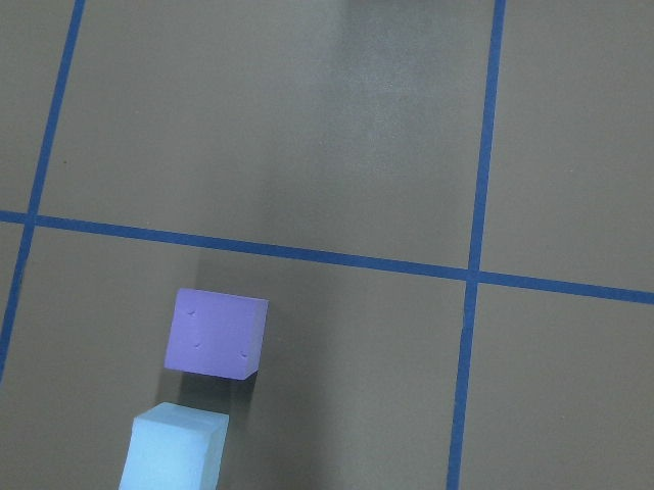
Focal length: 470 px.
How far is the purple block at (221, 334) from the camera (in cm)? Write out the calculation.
Actual size ≈ 7.2 cm
Endpoints: (172, 327), (262, 341)
Size in pixels = √((262 − 172)² + (341 − 327)²) = 91 px
Depth = focal length × actual size / size in pixels = 470 × 7.2 / 91 = 37.2 cm
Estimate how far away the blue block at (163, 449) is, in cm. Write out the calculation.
Actual size ≈ 7.0 cm
Endpoints: (130, 443), (219, 459)
Size in pixels = √((219 − 130)² + (459 − 443)²) = 90 px
Depth = focal length × actual size / size in pixels = 470 × 7.0 / 90 = 36.6 cm
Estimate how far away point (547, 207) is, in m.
0.414
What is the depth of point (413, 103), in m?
0.431
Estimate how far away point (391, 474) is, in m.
0.390
